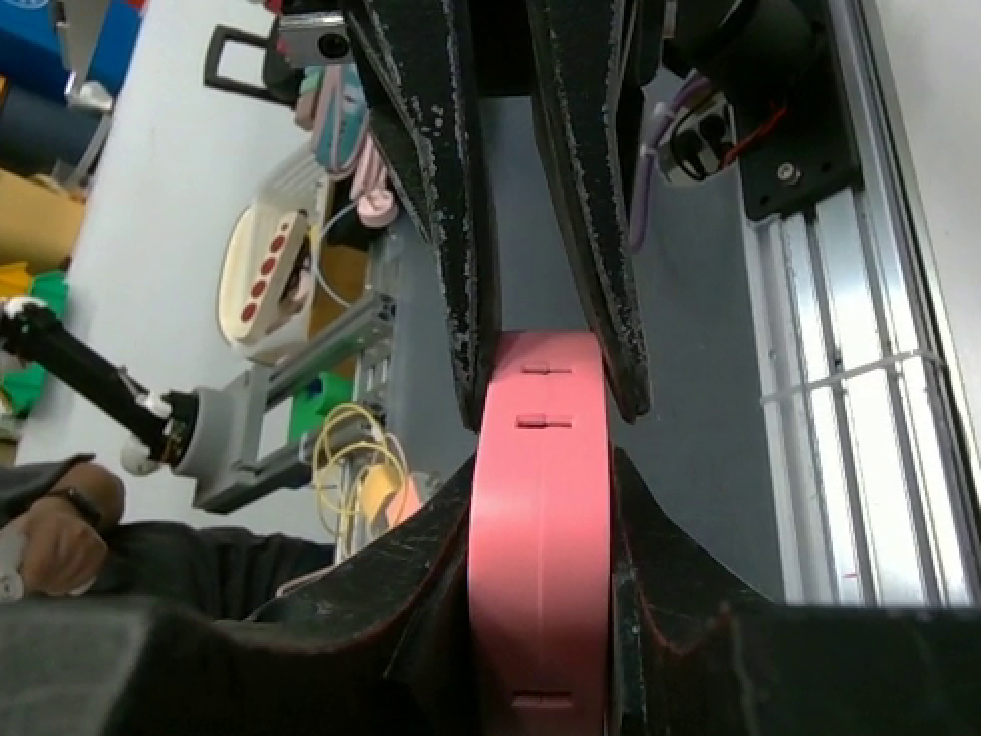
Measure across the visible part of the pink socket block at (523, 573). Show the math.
Physical span ≈ 1.6 cm
Endpoints: (468, 573), (608, 573)
Span in pixels = 608 - 468 = 140 px
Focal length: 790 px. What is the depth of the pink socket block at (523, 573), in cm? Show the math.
Distance from the camera = focal length * physical span / span in pixels = 790 * 1.6 / 140 = 9.0 cm
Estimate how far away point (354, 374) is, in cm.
83.7
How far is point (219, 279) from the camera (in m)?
1.473
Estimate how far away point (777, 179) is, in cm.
45.6
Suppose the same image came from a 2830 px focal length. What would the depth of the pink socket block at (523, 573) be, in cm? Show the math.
Distance from the camera = focal length * physical span / span in pixels = 2830 * 1.6 / 140 = 32.3 cm
